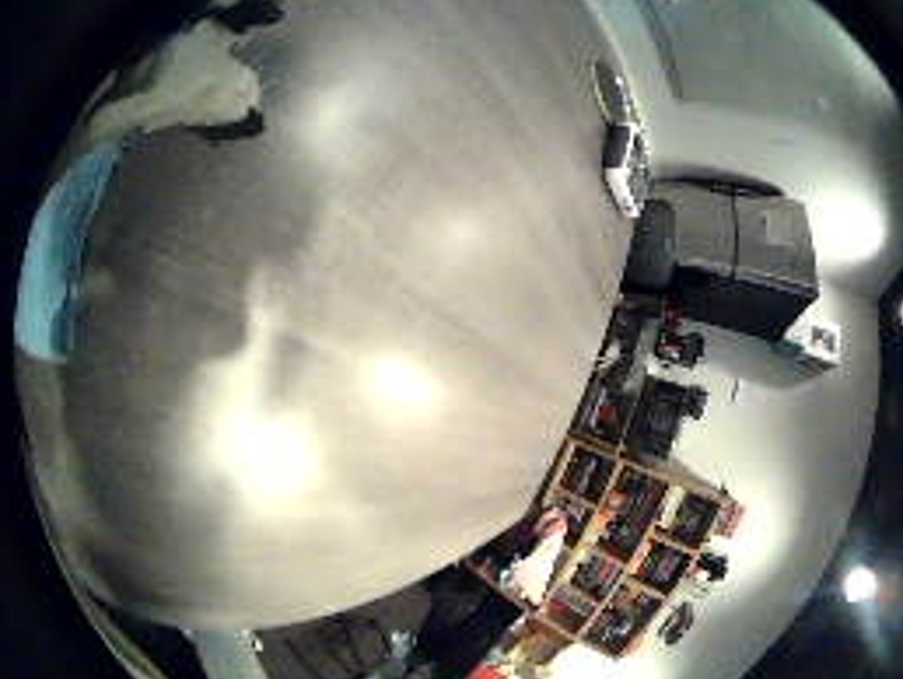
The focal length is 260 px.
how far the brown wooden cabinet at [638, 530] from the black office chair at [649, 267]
Around 178.8 centimeters.
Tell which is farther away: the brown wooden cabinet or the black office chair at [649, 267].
Probably the brown wooden cabinet.
